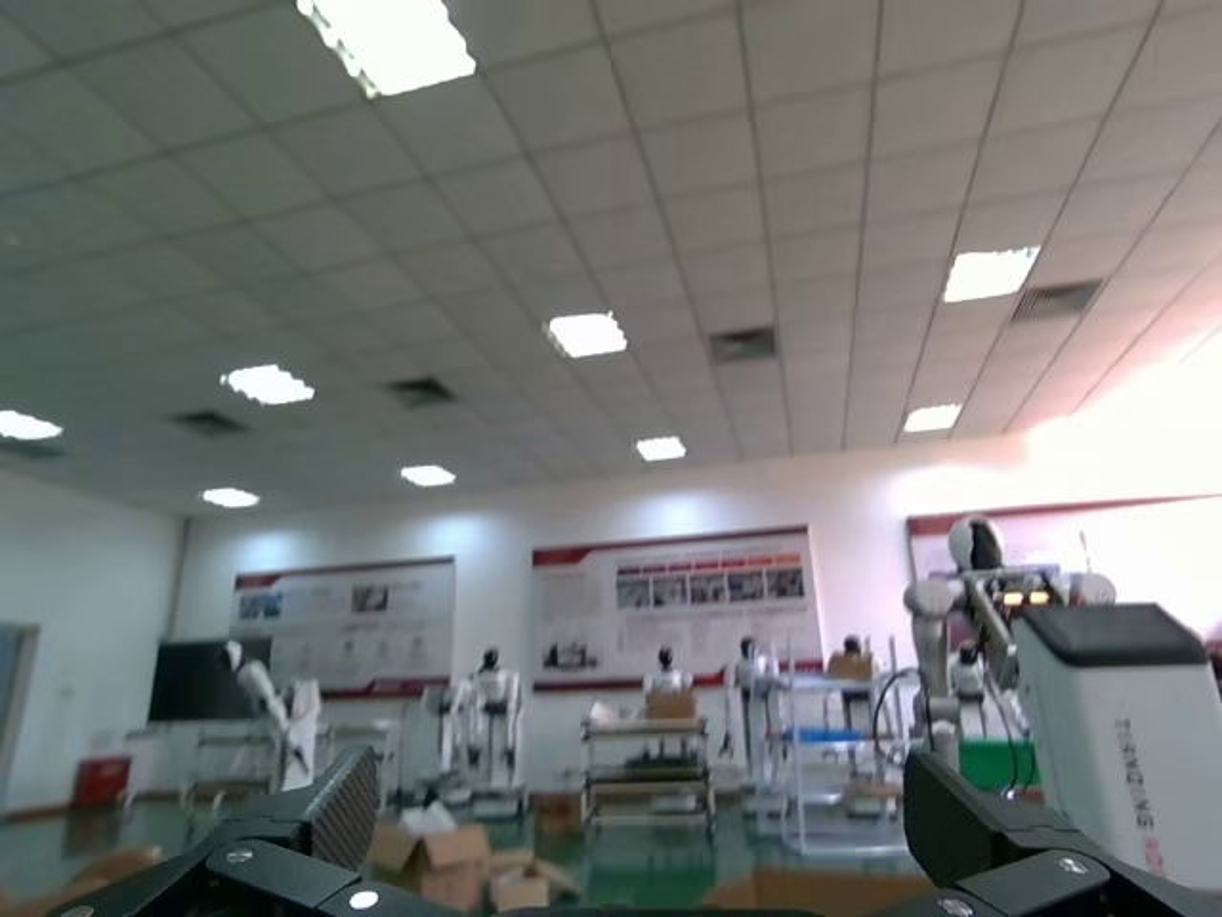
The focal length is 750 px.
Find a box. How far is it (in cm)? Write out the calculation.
Location: (663, 705)
Opposite edges: (646, 704), (695, 704)
Apparent size = 695 - 646 = 49 px
Physical size ~ 20.5 cm
Distance = focal length * physical size / apparent size = 750 * 20.5 / 49 = 313.8 cm
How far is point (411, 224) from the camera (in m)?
2.262
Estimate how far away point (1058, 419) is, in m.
3.621
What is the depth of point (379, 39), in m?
1.660
